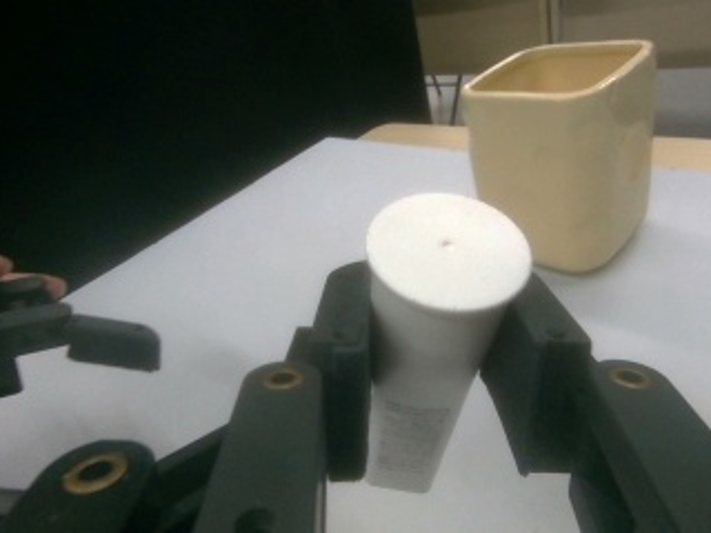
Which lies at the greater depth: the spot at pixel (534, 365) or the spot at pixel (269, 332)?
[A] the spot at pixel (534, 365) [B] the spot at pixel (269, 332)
[B] the spot at pixel (269, 332)
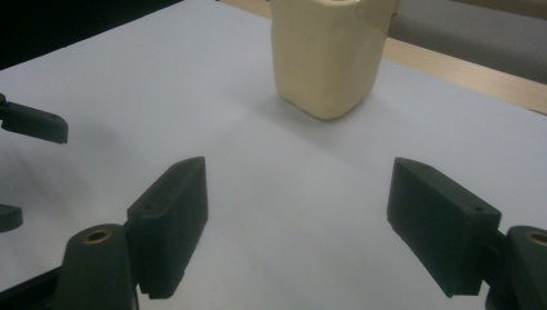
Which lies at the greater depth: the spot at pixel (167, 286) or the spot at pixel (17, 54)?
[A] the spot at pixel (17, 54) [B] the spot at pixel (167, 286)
[A] the spot at pixel (17, 54)
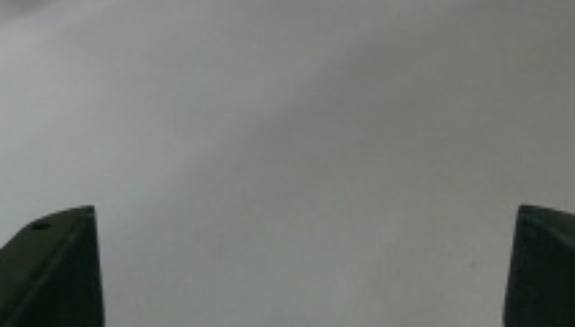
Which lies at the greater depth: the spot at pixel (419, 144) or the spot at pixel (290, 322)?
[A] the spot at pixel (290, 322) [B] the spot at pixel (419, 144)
[B] the spot at pixel (419, 144)
